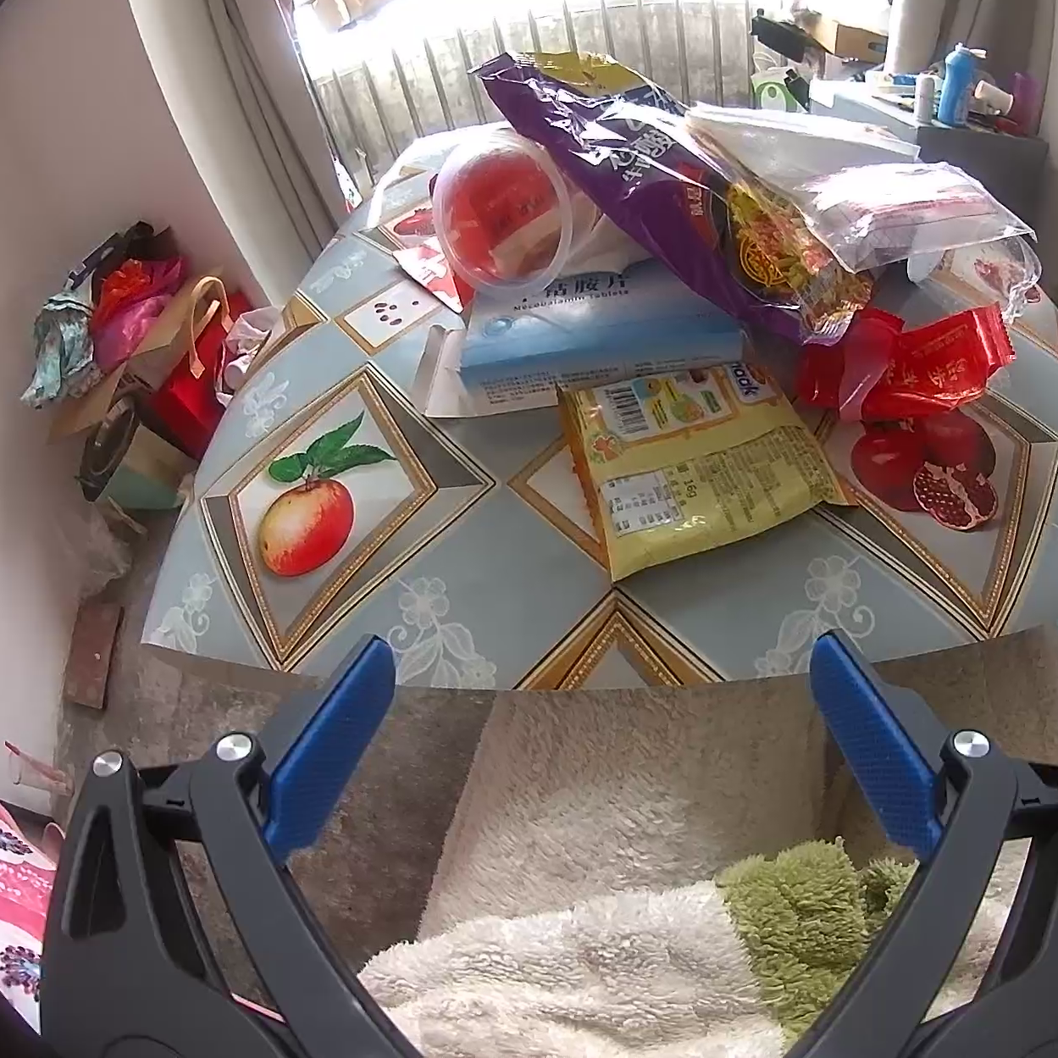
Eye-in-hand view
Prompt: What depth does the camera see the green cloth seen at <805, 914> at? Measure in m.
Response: 0.120 metres

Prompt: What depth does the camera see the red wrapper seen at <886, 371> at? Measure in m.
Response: 0.210 metres

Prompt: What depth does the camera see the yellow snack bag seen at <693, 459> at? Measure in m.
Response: 0.208 metres

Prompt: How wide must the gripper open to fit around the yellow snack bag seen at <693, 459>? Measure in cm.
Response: 9.5 centimetres

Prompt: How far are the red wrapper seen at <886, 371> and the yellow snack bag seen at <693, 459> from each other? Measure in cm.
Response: 10.3 centimetres

